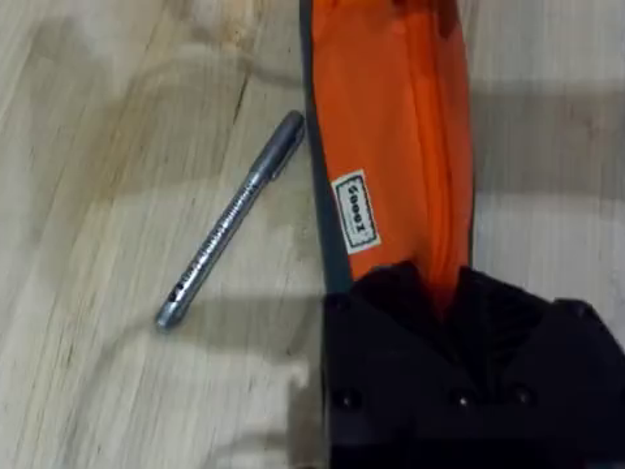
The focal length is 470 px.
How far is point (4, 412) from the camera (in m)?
0.247
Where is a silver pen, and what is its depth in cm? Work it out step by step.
Location: (225, 223)
Endpoints: (159, 329), (302, 114)
Apparent size = √((302 − 159)² + (329 − 114)²) = 258 px
True size ≈ 14.4 cm
Distance from the camera = focal length × true size ÷ apparent size = 470 × 14.4 ÷ 258 = 26.2 cm
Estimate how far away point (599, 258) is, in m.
0.266
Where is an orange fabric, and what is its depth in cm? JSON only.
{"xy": [388, 155], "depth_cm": 20.3}
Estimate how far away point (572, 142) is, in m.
0.283
